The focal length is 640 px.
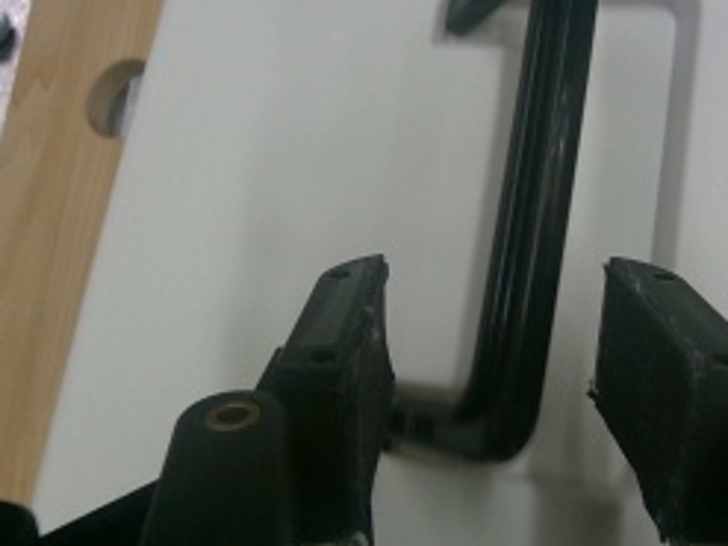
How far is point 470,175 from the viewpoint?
16.2cm

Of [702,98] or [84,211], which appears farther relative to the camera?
[84,211]

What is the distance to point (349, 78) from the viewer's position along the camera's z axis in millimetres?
184

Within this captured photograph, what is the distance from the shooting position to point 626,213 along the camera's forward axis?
5.64 inches

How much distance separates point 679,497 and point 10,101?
45.6cm

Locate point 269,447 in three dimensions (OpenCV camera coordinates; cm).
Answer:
(-1.0, 1.8, 6.8)

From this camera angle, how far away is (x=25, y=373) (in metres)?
0.375

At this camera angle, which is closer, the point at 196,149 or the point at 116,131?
the point at 196,149

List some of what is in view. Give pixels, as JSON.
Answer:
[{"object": "black lid handle", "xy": [534, 202]}]

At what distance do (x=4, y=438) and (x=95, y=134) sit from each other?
177mm

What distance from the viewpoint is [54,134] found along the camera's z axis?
406 millimetres

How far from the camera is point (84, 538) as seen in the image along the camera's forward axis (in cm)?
6.8

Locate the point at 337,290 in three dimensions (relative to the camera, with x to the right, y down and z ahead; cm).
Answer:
(-0.4, 0.3, 9.8)

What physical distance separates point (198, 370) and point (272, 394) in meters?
0.105

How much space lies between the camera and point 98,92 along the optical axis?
40.2 cm

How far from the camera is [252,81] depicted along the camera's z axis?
196 millimetres

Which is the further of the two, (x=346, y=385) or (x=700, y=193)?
(x=700, y=193)

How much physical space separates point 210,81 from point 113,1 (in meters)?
0.257
